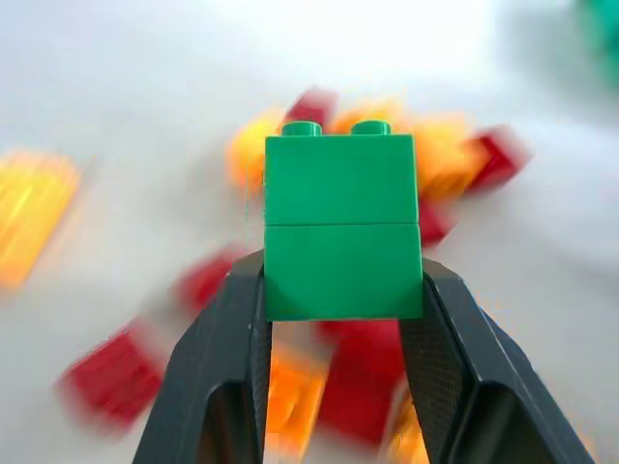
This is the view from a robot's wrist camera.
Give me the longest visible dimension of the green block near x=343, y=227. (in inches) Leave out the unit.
1.3
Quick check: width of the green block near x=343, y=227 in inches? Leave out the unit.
0.8
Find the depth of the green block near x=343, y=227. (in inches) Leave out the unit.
3.2
